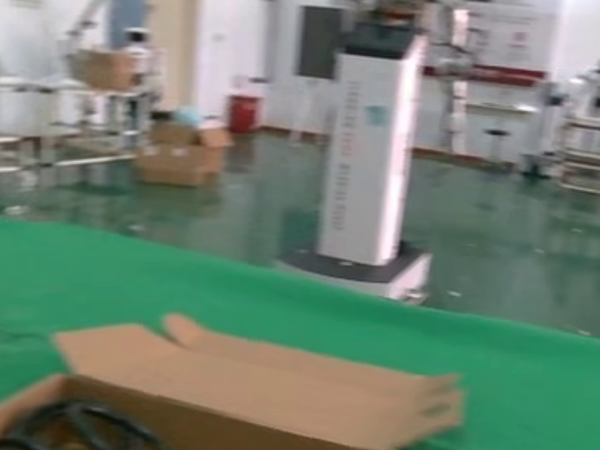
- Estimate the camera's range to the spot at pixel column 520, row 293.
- I'd say 10.6 feet.
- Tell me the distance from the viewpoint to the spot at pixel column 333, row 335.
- Depth: 2.3 feet.
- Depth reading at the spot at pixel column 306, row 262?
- Looks like 8.5 feet.
